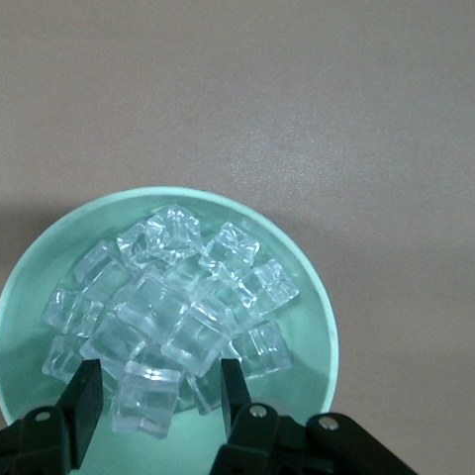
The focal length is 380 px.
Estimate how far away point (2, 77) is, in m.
0.188
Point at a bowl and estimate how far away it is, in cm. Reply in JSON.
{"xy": [300, 391], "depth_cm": 15.3}
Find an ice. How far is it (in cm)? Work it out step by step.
Pixel: (144, 403)
Edges: (138, 430), (152, 368)
Size in pixels = sqrt((152 - 138)^2 + (430 - 368)^2) = 64 px
Physical size: about 2.5 cm
Distance from the camera = focal length * physical size / size in pixels = 380 * 2.5 / 64 = 14.8 cm
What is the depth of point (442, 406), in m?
0.200
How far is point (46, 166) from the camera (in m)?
0.192
